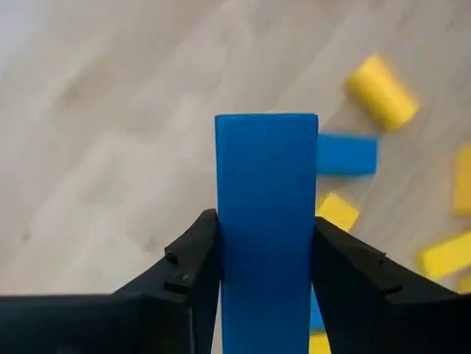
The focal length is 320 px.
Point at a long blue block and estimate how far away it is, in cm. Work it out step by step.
Pixel: (265, 142)
Edges: (221, 234), (312, 234)
Apparent size = 312 - 221 = 91 px
Physical size ≈ 2.7 cm
Depth = focal length × physical size / apparent size = 320 × 2.7 / 91 = 9.5 cm
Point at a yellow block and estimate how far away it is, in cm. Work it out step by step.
Pixel: (385, 98)
Edges: (358, 68), (409, 119)
Apparent size = √((409 - 358)² + (119 - 68)²) = 72 px
Physical size ≈ 6.1 cm
Depth = focal length × physical size / apparent size = 320 × 6.1 / 72 = 27.1 cm
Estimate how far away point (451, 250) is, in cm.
27.5
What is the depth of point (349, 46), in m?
0.292
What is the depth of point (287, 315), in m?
0.099
